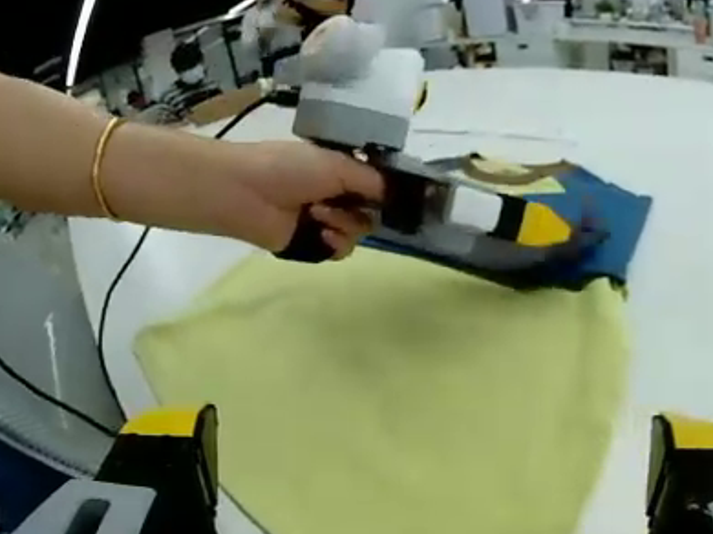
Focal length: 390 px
Of pixel column 637, row 244 and pixel column 300, row 231, the one sitting further away is pixel column 637, row 244.
Of pixel column 267, row 434 and pixel column 615, row 383, the lower depth value goes to pixel column 615, row 383.
From where the picture was taken, pixel column 631, row 61 is about 3263 millimeters away.
Taking depth into account, pixel column 631, row 61 and pixel column 562, row 271 are 4936 millimeters apart.
Pixel column 267, row 434 and pixel column 300, row 231 are 123 millimeters apart.
